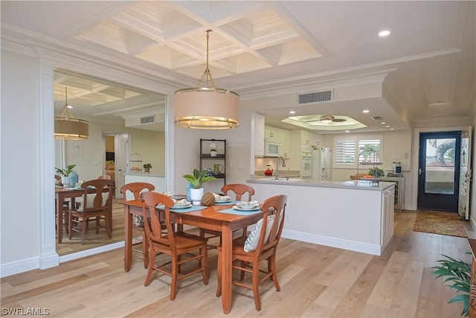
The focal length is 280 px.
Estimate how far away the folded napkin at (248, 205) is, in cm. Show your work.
Edges: (235, 205), (259, 203)
Actual size ≈ 24.1 cm
Apparent size = √((259 − 235)² + (205 − 203)²) = 24 px
Distance from the camera = focal length × actual size ÷ apparent size = 280 × 24.1 ÷ 24 = 281.2 cm
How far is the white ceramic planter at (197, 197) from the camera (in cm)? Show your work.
Edges: (197, 188), (197, 205)
Actual size ≈ 18.6 cm
Apparent size = 205 − 188 = 17 px
Distance from the camera = focal length × actual size ÷ apparent size = 280 × 18.6 ÷ 17 = 306.4 cm
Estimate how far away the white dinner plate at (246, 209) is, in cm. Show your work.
Edges: (232, 208), (259, 209)
Actual size ≈ 26.0 cm
Apparent size = √((259 − 232)² + (209 − 208)²) = 27 px
Distance from the camera = focal length × actual size ÷ apparent size = 280 × 26.0 ÷ 27 = 269.6 cm
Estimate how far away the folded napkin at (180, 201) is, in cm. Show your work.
Edges: (173, 202), (190, 201)
Actual size ≈ 17.4 cm
Apparent size = √((190 − 173)² + (202 − 201)²) = 17 px
Distance from the camera = focal length × actual size ÷ apparent size = 280 × 17.4 ÷ 17 = 286.6 cm
